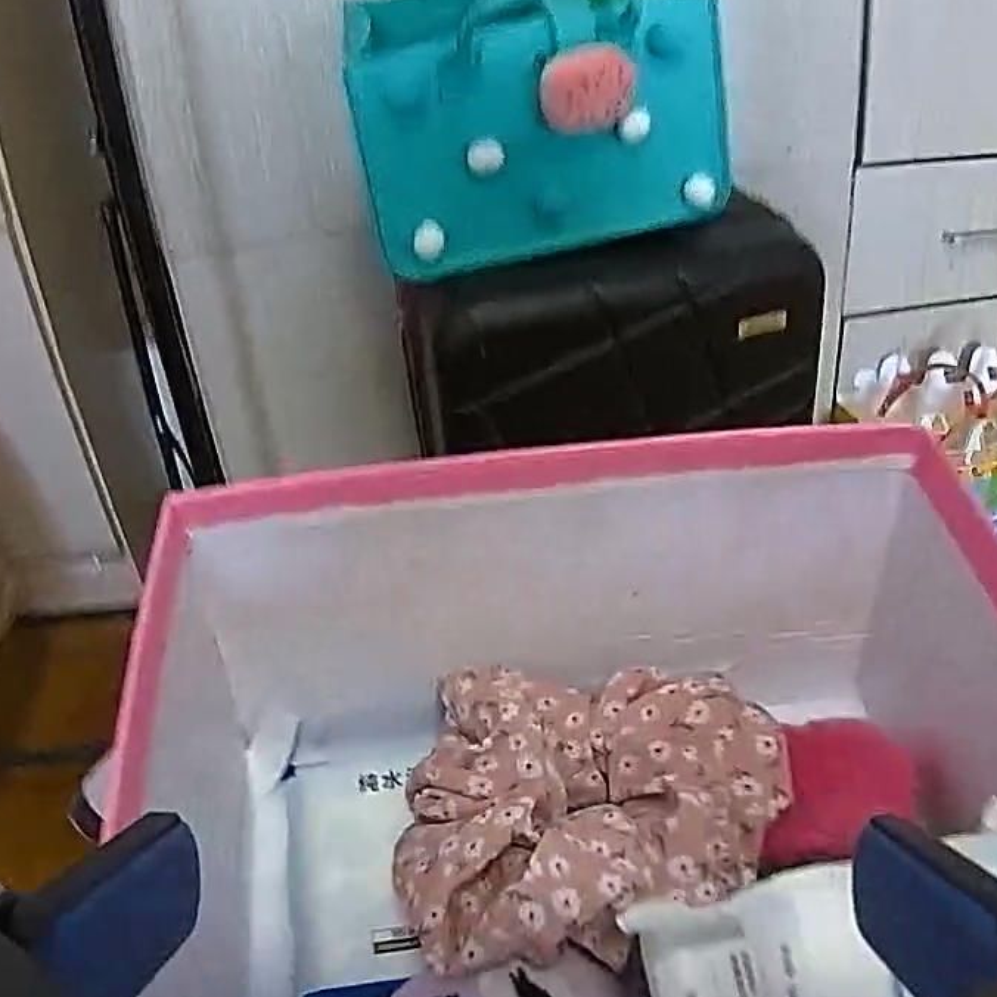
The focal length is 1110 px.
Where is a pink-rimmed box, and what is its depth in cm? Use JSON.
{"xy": [832, 571], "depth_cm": 31.4}
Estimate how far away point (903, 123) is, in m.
1.047
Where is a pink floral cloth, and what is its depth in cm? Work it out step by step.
Location: (553, 804)
Edges: (415, 820), (772, 820)
Span in pixels = 772 - 415 = 357 px
True span ≈ 9.2 cm
Depth = focal length × true span / span in pixels = 1110 × 9.2 / 357 = 28.6 cm
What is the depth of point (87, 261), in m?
1.178
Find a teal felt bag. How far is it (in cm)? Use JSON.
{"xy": [546, 111], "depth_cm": 76.5}
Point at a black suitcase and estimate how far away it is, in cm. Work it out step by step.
Location: (676, 331)
Edges: (403, 339), (823, 303)
Span in pixels = √((823 - 403)² + (339 - 303)²) = 422 px
True span ≈ 36.1 cm
Depth = focal length × true span / span in pixels = 1110 × 36.1 / 422 = 95.0 cm
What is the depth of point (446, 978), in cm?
25.2
